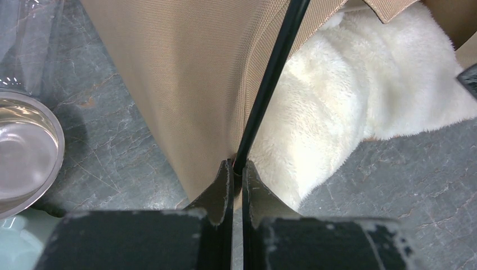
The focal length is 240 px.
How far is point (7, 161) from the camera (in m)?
0.28
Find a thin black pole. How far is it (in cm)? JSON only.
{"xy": [277, 53], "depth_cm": 10.1}
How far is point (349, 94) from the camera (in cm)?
19.3
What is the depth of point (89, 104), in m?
0.31
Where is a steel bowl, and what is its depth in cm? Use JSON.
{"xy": [32, 137], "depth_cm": 28.5}
